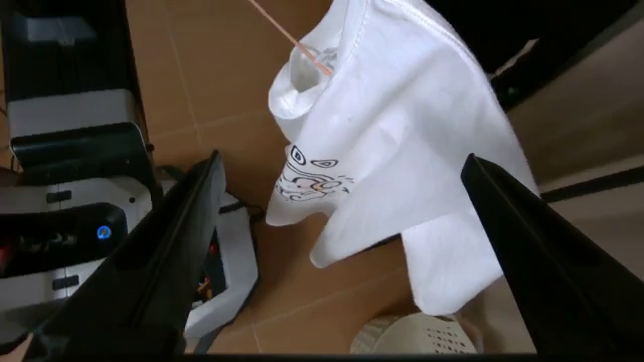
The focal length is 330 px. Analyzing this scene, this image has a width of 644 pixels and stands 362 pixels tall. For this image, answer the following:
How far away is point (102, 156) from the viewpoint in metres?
0.421

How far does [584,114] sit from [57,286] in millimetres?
944

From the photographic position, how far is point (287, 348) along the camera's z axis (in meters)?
1.191

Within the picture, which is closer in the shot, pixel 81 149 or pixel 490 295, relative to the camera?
pixel 81 149

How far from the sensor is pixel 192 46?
1.408 metres

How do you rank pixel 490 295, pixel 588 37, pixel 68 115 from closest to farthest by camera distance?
pixel 68 115 → pixel 588 37 → pixel 490 295

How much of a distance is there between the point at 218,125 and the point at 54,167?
98.3cm

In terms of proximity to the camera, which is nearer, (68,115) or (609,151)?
(68,115)

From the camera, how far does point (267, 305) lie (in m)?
1.218

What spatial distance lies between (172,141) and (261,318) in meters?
0.770

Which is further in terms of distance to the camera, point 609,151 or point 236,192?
point 236,192

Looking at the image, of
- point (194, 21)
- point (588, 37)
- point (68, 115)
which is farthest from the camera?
point (194, 21)

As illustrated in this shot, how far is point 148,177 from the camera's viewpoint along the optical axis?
1.449 feet

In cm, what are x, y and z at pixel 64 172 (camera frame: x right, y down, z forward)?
(-31.9, -1.2, 40.8)

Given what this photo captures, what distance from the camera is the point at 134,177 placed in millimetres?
435

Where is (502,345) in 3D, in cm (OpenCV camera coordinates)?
(68.5, 61.1, 122.1)

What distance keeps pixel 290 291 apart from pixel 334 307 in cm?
18.1

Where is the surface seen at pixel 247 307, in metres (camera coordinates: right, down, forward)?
(-0.266, 0.457, 1.202)

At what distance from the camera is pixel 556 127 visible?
2.478 feet

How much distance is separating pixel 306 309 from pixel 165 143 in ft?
2.798

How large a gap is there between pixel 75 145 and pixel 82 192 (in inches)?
2.35

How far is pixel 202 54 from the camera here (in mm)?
1408

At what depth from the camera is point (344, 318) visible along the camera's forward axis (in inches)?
49.37
